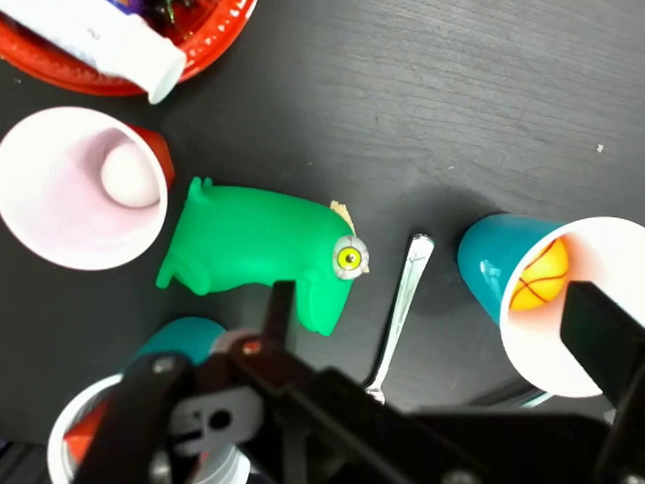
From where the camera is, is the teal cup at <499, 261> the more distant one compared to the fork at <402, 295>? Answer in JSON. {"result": false}
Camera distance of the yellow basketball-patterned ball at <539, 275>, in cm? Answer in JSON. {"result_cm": 30.8}
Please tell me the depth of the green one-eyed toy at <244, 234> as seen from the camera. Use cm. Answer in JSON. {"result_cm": 29.0}
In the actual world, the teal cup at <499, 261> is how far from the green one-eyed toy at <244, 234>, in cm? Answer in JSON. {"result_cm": 14.8}
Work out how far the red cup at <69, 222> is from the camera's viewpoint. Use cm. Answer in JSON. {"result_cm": 26.5}
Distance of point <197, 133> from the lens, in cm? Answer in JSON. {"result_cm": 33.3}
